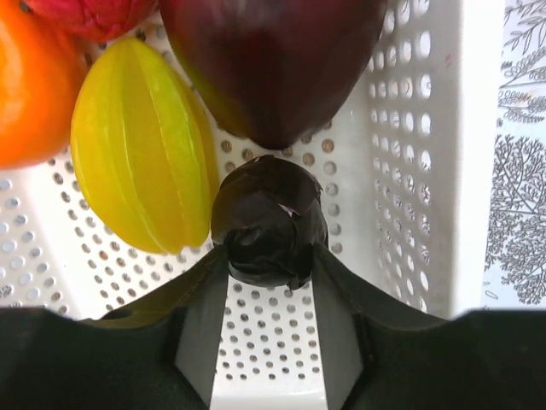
Input: How far from the tips of my gripper is the small dark wrinkly fruit at column 268, row 218? Reply in plain English.
Output: Distance from the fingertips to the small dark wrinkly fruit at column 268, row 218: 2.3 centimetres.
